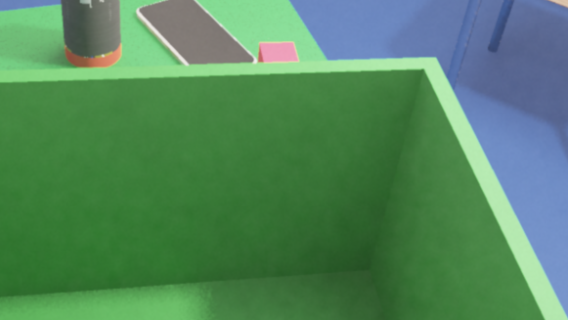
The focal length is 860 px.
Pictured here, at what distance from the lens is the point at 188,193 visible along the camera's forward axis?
2.095 ft

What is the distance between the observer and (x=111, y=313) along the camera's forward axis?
682 mm

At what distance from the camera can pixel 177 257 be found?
2.255 feet

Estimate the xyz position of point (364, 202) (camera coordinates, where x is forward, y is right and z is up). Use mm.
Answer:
(681, 63, -33)

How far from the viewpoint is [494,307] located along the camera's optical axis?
1.661 ft

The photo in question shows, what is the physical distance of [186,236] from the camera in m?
0.671

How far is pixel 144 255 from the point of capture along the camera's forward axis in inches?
26.71

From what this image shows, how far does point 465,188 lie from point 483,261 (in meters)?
0.048

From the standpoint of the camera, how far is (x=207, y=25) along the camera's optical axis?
38.35 inches

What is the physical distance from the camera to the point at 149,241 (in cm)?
66.7

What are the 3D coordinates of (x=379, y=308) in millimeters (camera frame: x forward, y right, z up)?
(715, 79, -123)
